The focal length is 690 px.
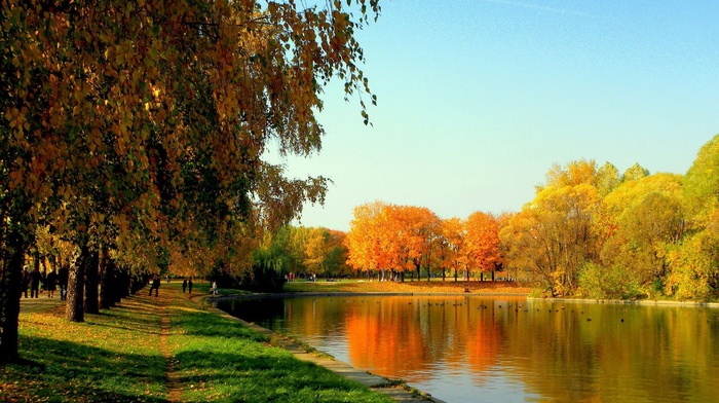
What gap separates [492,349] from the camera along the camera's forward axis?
94.6 feet

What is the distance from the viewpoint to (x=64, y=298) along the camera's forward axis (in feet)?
129

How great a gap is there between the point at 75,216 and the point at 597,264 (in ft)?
214

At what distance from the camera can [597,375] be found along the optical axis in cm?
2175

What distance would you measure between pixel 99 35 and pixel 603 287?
211 feet

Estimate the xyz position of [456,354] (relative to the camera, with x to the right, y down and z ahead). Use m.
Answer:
(3.81, 5.98, 27.06)

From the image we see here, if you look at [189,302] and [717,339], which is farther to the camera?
[189,302]

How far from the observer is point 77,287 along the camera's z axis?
24578 mm

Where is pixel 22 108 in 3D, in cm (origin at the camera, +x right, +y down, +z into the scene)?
(-275, -76, 562)

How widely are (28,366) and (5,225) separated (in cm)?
462

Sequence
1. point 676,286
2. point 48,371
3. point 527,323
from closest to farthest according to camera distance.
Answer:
1. point 48,371
2. point 527,323
3. point 676,286

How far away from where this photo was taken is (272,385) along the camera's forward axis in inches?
557

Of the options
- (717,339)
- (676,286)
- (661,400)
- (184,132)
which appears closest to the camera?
(184,132)

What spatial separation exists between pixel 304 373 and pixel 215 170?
6.57 metres

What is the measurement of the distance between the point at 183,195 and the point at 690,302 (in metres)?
56.0

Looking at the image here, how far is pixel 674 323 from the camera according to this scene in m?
40.2

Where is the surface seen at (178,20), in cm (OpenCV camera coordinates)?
(-168, -168, 639)

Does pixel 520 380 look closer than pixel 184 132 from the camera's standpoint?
No

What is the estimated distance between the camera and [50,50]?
5875 mm

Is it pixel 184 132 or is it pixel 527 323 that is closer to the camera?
pixel 184 132

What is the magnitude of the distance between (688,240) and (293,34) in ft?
199

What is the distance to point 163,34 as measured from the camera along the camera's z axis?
20.7 feet

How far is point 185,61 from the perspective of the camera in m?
7.20
